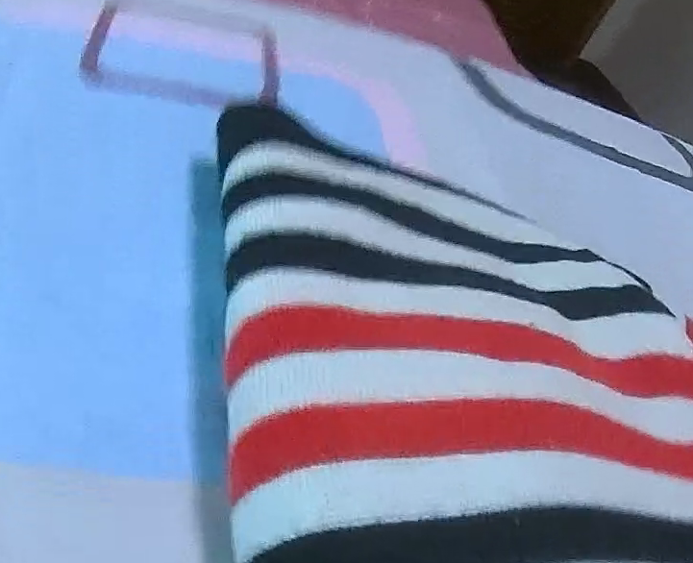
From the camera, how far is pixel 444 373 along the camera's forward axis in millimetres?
192

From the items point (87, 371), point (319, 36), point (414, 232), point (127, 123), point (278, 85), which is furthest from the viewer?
point (319, 36)

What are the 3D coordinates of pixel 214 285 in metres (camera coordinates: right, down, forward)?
(-0.046, 0.001, 0.248)

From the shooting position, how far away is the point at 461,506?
6.34 inches

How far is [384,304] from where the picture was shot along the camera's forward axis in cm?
20.8

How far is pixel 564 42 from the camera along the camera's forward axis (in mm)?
3312

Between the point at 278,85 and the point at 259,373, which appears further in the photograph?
the point at 278,85

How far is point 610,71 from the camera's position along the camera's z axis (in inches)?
128.91

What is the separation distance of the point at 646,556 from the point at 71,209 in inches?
8.83

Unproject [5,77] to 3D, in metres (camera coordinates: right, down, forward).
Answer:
(-0.162, -0.103, 0.305)

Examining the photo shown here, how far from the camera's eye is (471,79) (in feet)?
1.623

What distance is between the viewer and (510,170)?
0.408 meters

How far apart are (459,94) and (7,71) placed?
0.932 ft

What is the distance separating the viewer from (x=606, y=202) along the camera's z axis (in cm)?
43.4

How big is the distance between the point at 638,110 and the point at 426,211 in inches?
125.23

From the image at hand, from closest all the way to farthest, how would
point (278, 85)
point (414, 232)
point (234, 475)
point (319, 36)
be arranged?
1. point (234, 475)
2. point (414, 232)
3. point (278, 85)
4. point (319, 36)

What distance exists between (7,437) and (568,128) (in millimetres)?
442

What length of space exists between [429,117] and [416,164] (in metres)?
0.064

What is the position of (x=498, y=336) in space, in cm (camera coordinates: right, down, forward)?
(4.6, 1.6, 21.2)

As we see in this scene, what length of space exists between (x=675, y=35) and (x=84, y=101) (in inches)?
126.08

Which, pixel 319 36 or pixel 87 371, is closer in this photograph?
pixel 87 371

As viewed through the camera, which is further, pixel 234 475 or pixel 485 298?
pixel 485 298

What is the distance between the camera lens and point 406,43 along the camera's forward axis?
501 mm
